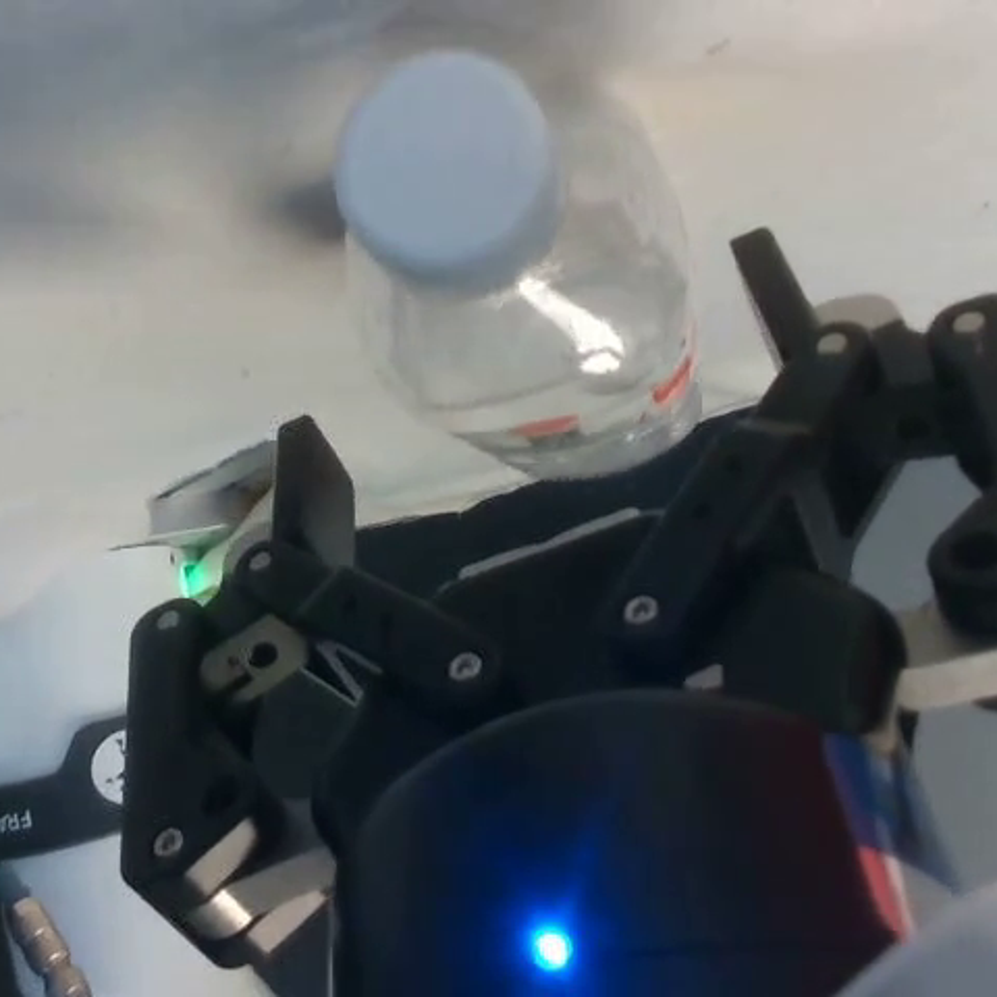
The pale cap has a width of 30 mm.
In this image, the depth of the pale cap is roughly 177 mm.
